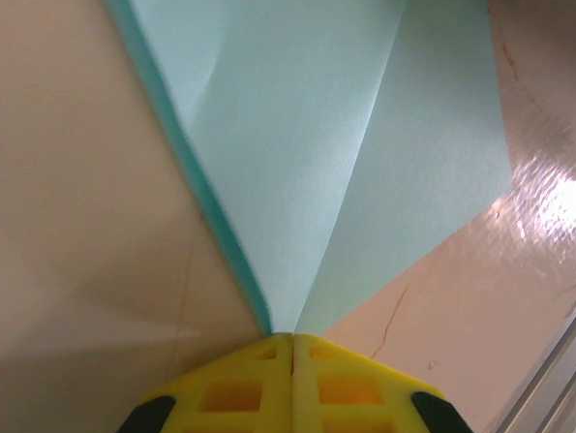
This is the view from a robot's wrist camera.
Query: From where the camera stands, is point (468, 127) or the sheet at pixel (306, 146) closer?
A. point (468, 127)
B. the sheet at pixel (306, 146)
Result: B. the sheet at pixel (306, 146)
